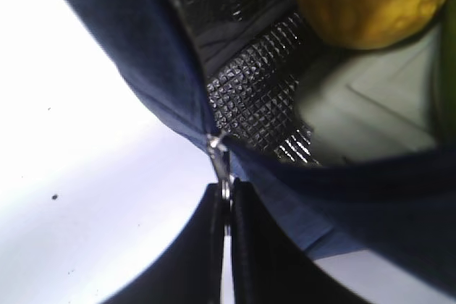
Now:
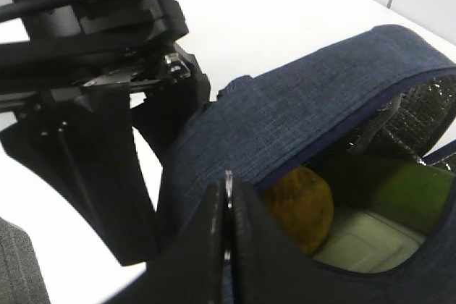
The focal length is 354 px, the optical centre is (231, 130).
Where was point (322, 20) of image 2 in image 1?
out of view
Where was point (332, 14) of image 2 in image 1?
out of view
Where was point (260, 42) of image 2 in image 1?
out of view
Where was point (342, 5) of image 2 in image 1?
out of view
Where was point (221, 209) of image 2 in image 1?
on the gripper
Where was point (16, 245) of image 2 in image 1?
out of view
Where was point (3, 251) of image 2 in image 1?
out of view
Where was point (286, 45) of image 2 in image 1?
out of view
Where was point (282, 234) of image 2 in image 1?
on the gripper
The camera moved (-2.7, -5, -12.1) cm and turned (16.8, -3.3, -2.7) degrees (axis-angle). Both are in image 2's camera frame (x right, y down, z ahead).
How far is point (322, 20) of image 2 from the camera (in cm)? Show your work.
Match in image 1: out of view, so can't triangulate
Depth by eye ≈ 57.7 cm
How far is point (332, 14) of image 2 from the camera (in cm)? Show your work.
Match in image 1: out of view, so can't triangulate
Depth by eye ≈ 58.6 cm
